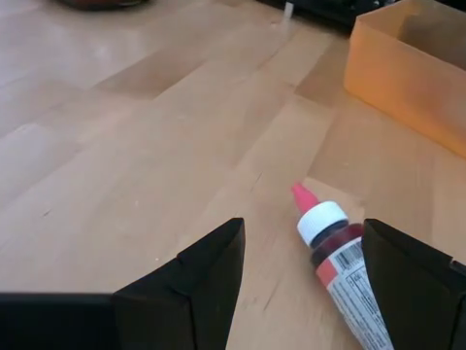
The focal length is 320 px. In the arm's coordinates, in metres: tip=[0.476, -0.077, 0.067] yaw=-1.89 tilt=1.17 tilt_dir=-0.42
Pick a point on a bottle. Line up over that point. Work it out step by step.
Bottle: at (332, 236)
Spot straight below the gripper: (262, 318)
Offset right in the image ≈ 0.028 m
Offset up in the image ≈ 0.030 m
Image right, in the arm's axes = (cos(yaw), sin(yaw)) = (cos(-1.89), sin(-1.89)) = (-0.314, -0.949)
Image up, in the arm's axes = (-sin(yaw), cos(yaw)) = (0.949, -0.314)
Move = offset right × image right + offset up × image up = 0.028 × (-0.314, -0.949) + 0.030 × (0.949, -0.314) = (0.020, -0.036) m
Goal = tip + move = (0.476, -0.077) + (0.020, -0.036) = (0.496, -0.113) m
Distance to move = √(0.020² + (-0.036)²) = 0.041 m
Lined up before the move (within 0.02 m)? 0.041 ≥ 0.02, so no
